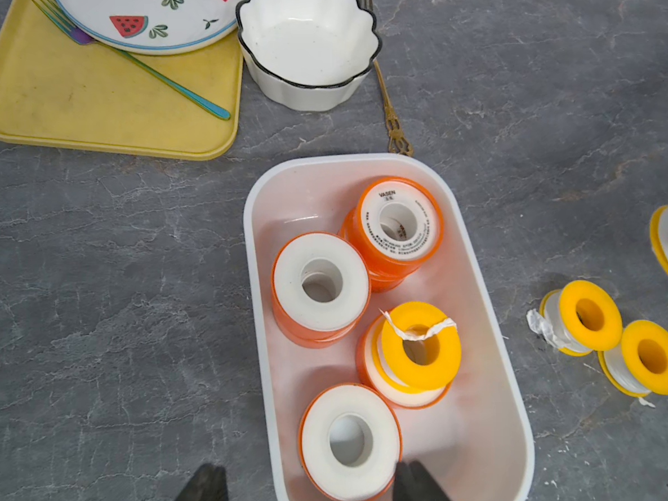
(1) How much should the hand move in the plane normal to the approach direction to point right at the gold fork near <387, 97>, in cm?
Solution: right 8.3 cm; up 5.3 cm
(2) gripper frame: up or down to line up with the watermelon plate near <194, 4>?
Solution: up
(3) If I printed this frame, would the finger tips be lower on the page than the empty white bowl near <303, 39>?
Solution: yes
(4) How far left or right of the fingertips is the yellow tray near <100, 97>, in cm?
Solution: left 19.4 cm
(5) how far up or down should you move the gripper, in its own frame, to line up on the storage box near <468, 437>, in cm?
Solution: down 15.0 cm
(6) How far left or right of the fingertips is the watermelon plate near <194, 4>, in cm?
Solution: left 12.0 cm
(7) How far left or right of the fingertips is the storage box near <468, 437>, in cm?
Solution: right 12.0 cm
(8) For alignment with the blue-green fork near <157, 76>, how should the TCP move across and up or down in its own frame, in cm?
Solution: left 14.6 cm; up 7.3 cm
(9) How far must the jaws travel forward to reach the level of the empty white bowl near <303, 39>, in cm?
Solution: 40.1 cm
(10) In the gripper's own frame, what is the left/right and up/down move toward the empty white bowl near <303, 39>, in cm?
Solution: left 0.5 cm; up 10.5 cm
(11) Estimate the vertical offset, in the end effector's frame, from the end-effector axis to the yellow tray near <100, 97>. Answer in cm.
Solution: up 5.7 cm
